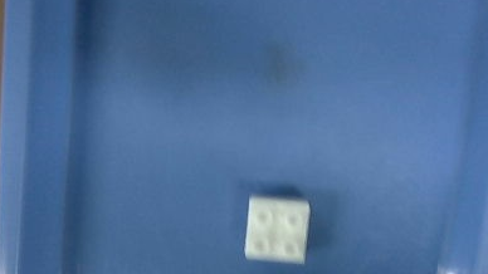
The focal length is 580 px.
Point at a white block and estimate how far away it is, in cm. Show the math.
Position in the image: (278, 221)
Opposite edges: (246, 226), (307, 232)
Size in pixels = sqrt((307 - 246)^2 + (232 - 226)^2) = 61 px
Real size ≈ 3.3 cm
Distance = focal length * real size / size in pixels = 580 * 3.3 / 61 = 31.4 cm
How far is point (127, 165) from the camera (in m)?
0.331
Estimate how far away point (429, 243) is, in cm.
33.6
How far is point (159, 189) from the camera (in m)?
0.333
